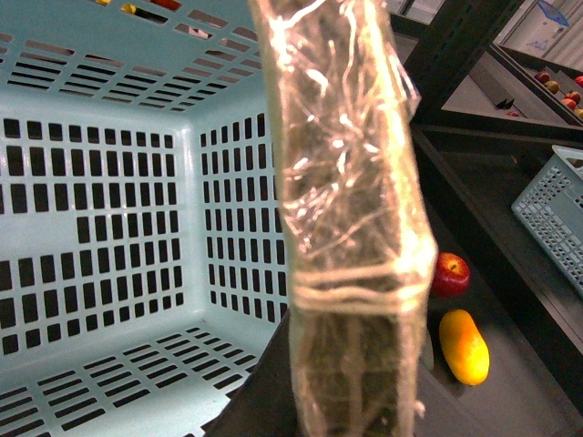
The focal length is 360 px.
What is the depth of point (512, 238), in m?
0.934
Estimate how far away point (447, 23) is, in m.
0.781
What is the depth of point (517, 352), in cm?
67.4
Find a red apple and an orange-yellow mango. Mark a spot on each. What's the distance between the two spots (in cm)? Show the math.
Red apple: at (449, 275), depth ≈ 65.2 cm
Orange-yellow mango: at (464, 345), depth ≈ 58.4 cm
Gap in the image plane ≈ 10.4 cm
Depth gap = 65.2 − 58.4 = 6.8 cm
Total distance = √(gap in the image plane² + depth gap²) = √(10.4² + 6.8²) = 12.4 cm
